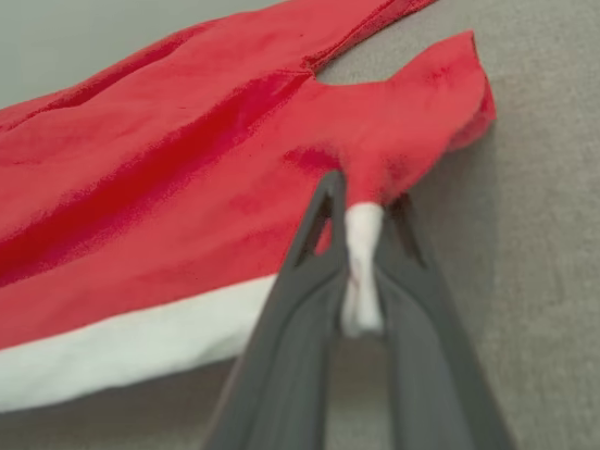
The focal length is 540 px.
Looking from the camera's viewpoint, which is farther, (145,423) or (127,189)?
(127,189)

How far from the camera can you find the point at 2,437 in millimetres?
197

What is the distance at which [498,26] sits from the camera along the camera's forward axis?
227mm

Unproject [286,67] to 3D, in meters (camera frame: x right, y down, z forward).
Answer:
(-0.007, -0.074, 0.248)

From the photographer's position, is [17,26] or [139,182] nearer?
[139,182]

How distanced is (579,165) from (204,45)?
213 millimetres

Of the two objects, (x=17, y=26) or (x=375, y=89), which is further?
(x=17, y=26)

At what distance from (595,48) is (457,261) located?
0.353ft

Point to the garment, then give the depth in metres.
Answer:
[108,207], 0.224 metres

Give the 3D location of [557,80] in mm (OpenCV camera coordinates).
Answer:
(95, -53, 184)

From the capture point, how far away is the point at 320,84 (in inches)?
9.30

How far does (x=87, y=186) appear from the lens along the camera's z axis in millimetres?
222

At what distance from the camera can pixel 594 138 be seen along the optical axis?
160mm

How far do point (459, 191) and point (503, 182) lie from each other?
0.015 m

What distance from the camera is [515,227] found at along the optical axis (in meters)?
0.154

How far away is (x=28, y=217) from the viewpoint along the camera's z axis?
21.9cm

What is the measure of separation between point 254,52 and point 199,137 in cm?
7.8

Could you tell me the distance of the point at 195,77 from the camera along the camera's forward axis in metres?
0.279
